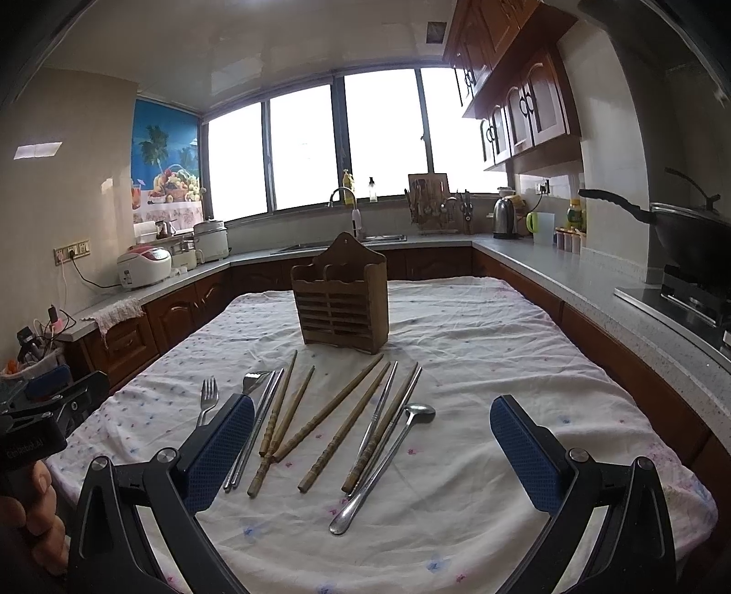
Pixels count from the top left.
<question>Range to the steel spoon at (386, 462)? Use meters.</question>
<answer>0.234 m</answer>
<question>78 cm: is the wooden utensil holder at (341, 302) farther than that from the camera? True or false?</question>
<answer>False</answer>
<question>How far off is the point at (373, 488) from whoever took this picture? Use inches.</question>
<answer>8.1 in</answer>
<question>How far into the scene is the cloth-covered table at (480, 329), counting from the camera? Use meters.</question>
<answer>0.474 m</answer>
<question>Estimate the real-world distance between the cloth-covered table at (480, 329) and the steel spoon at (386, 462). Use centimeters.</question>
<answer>31.8 cm</answer>
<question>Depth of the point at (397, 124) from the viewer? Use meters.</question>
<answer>1.865 m</answer>
